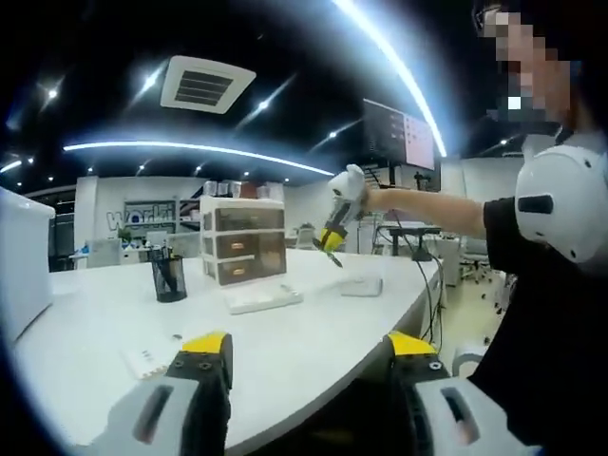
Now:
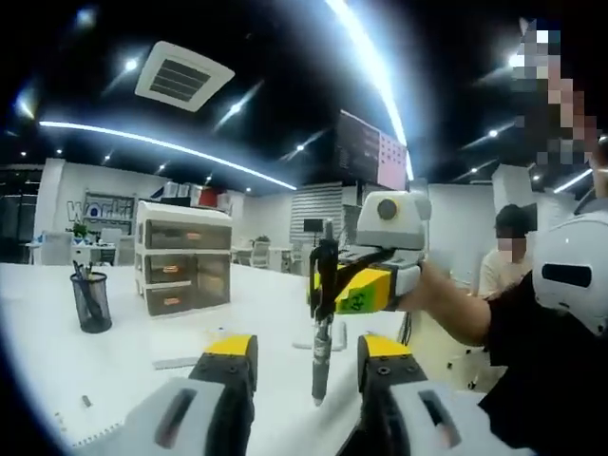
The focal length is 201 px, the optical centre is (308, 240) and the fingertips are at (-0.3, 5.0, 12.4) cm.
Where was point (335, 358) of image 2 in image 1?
[373, 301]
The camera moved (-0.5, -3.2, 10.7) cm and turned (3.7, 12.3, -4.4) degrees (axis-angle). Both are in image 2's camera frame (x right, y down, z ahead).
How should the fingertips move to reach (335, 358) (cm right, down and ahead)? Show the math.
In image 1: (373, 301)
Lens distortion: too large to triangulate
Depth by eye ≈ 26.7 cm
Right of the camera ≈ 4.2 cm
Down from the camera ≈ 18.1 cm
Offset = (right, down, depth) - fingertips = (4.2, 18.1, 26.7) - (-0.3, 5.0, 12.4) = (4.5, 13.1, 14.3) cm
Between the fingers? no
